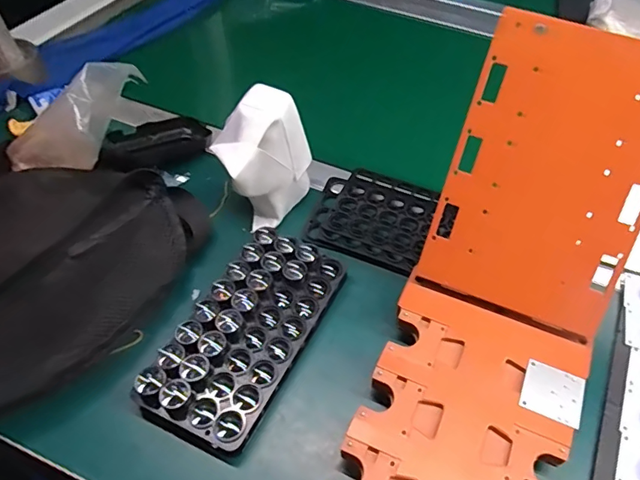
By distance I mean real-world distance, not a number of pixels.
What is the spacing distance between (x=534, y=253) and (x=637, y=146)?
0.12 meters

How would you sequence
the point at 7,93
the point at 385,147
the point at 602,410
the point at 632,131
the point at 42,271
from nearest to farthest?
1. the point at 632,131
2. the point at 602,410
3. the point at 42,271
4. the point at 7,93
5. the point at 385,147

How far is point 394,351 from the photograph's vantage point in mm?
395

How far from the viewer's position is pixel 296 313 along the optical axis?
444mm

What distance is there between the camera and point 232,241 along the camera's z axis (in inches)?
20.97

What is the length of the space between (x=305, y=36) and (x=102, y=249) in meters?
0.68

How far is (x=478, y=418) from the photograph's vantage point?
1.175ft

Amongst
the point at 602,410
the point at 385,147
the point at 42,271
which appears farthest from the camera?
the point at 385,147

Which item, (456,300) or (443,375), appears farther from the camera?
(456,300)

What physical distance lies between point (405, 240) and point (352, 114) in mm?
718

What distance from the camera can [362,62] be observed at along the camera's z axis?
1.05 meters

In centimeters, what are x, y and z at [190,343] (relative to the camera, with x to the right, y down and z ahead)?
(-10.6, 8.5, 40.9)

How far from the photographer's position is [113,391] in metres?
0.42

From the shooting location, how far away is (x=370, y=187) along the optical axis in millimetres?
539

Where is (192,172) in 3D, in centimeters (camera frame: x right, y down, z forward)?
(-14.7, -7.9, 58.0)

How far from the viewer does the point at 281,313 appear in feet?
1.45

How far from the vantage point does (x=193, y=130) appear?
2.029ft

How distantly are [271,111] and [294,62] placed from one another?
0.60 m

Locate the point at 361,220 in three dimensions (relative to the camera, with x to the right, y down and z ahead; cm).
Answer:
(4.6, -2.1, 51.2)

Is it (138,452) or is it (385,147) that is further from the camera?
(385,147)

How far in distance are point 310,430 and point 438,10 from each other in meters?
0.84

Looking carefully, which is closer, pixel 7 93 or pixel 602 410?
pixel 602 410

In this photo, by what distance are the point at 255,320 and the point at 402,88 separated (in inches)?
32.69
